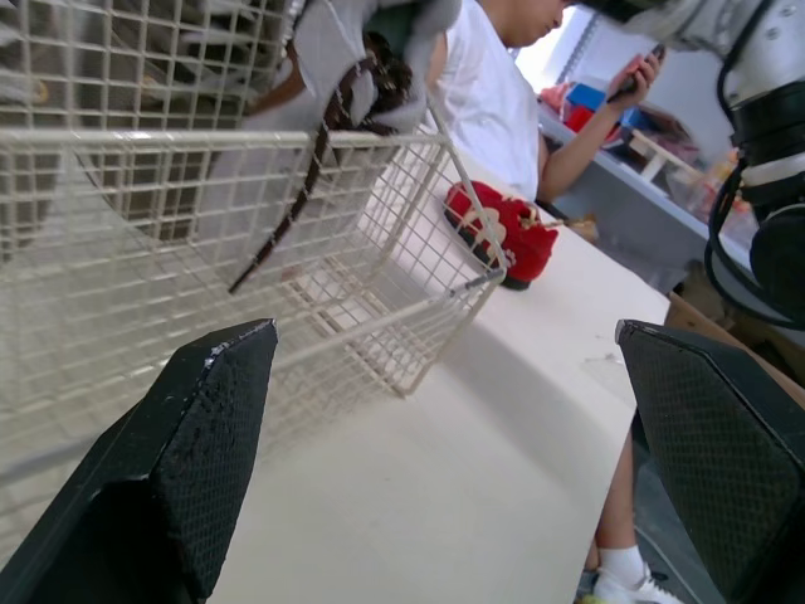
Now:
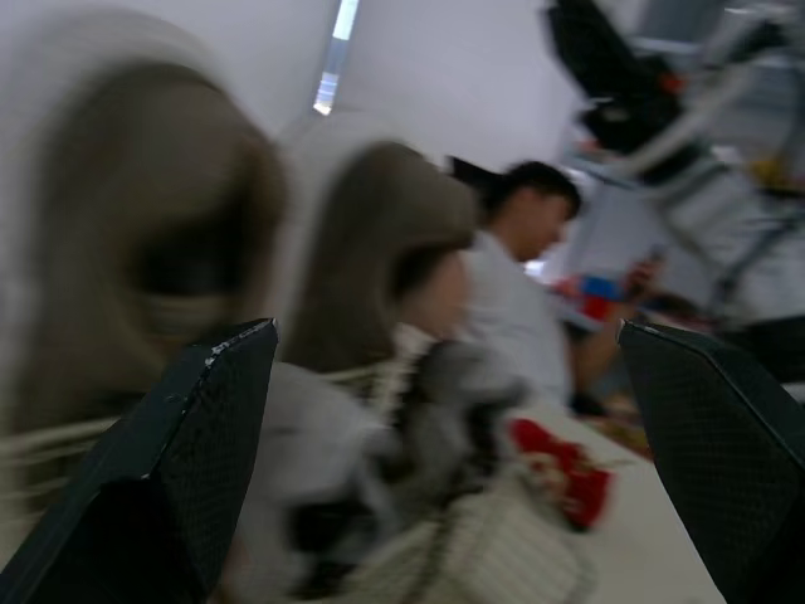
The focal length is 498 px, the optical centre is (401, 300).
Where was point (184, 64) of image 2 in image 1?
out of view
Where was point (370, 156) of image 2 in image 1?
out of view
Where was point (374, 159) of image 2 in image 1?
out of view
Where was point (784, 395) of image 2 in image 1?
on the gripper
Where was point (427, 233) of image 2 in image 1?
out of view
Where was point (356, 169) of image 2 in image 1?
out of view
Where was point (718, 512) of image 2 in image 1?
on the gripper
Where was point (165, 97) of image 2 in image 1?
out of view
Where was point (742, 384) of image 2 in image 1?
on the gripper
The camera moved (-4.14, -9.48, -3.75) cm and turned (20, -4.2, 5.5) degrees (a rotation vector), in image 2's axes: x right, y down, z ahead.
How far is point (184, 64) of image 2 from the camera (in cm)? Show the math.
Same point in image 1: out of view, so can't triangulate
Depth ~ 16.9 cm
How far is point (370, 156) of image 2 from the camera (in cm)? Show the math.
Same point in image 1: out of view, so can't triangulate
Depth ~ 25.3 cm
